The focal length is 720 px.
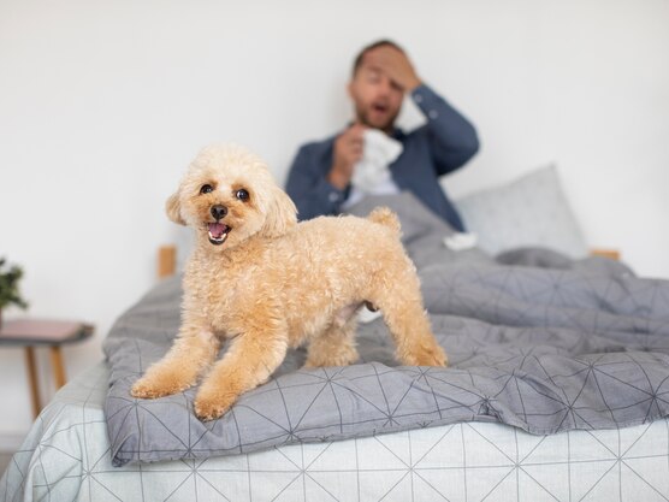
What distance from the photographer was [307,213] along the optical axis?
2516 millimetres

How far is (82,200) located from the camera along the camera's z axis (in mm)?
2861

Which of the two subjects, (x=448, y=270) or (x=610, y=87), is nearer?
(x=448, y=270)

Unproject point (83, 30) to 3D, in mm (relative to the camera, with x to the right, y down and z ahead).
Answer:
(-984, -864, 2808)

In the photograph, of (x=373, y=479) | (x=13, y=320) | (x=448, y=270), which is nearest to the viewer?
(x=373, y=479)

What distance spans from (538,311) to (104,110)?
1892 mm

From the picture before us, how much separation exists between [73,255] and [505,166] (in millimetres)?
1846

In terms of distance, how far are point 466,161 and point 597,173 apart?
0.66m

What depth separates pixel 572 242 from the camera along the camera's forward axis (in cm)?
274

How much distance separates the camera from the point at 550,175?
9.50 feet

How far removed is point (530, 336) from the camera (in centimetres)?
174

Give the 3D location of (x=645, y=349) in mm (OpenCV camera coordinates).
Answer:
(702, 223, 1612)

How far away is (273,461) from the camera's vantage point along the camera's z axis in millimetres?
1213

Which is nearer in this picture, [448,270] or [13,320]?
[448,270]

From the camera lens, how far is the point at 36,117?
2805 millimetres

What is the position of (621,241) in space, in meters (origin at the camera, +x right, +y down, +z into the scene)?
(1.25, -0.04, 3.10)

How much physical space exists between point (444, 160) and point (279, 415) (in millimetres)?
1850

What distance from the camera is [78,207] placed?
2.86 metres

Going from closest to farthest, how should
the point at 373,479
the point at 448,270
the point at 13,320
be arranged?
the point at 373,479, the point at 448,270, the point at 13,320

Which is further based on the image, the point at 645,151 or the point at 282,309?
the point at 645,151

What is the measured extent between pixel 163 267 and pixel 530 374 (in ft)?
5.90

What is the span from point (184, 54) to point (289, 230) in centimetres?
183

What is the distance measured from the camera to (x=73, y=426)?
48.4 inches
